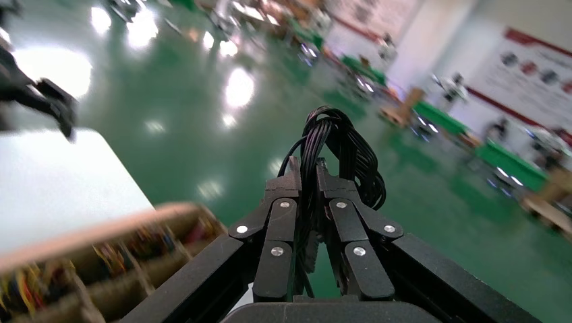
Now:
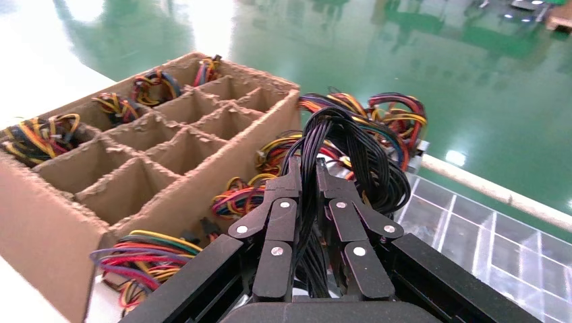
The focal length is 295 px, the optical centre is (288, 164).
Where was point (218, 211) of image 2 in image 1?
out of view
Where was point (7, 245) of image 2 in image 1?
out of view
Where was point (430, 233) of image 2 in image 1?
out of view
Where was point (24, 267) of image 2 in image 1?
out of view
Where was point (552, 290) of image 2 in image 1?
out of view
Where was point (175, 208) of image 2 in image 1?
out of view
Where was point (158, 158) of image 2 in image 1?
out of view
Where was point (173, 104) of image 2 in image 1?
[161, 264]
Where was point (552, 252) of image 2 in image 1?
out of view
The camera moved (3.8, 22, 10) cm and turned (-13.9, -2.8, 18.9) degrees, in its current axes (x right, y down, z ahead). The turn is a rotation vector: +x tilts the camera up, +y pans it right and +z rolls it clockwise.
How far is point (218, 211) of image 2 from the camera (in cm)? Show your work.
In image 1: out of view, so can't triangulate
Depth ≈ 34.6 cm
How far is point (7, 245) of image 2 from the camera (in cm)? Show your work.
In image 1: out of view, so can't triangulate
Depth ≈ 35.0 cm
